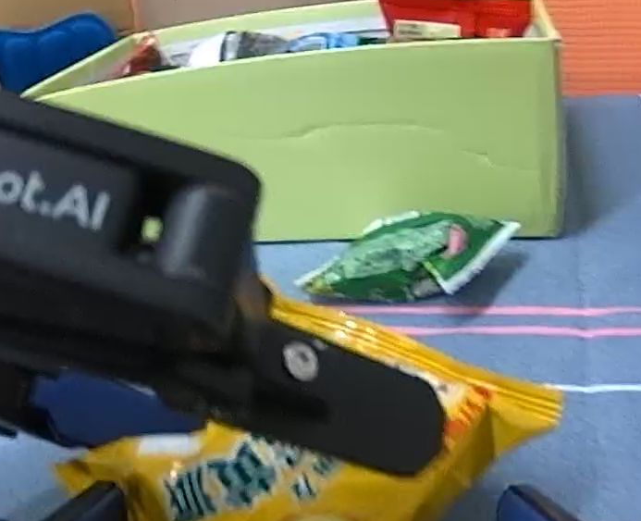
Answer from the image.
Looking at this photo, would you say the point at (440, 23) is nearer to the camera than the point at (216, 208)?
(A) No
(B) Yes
A
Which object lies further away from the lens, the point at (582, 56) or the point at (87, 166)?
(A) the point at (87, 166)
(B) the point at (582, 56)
B
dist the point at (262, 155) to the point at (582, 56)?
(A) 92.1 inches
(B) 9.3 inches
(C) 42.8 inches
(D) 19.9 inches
D
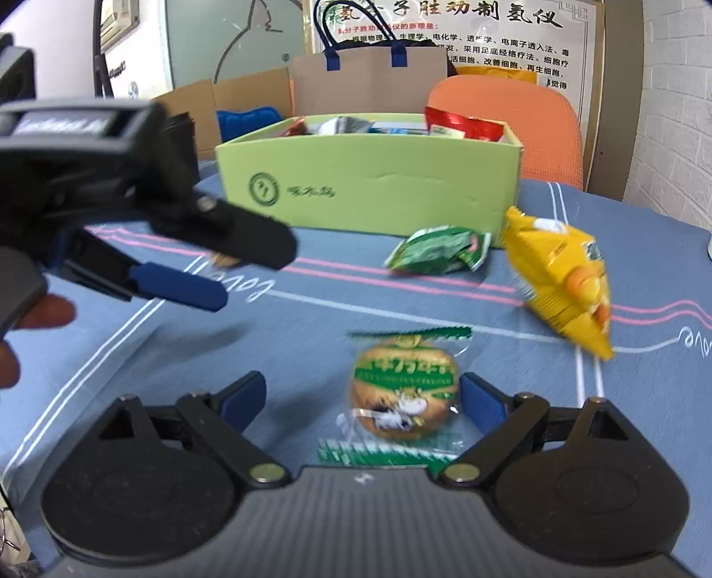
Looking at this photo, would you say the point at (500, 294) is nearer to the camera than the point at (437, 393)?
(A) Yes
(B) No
B
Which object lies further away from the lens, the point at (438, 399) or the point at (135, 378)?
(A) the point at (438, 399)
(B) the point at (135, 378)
B
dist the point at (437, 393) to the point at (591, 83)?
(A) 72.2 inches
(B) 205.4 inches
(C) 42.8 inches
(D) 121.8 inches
C
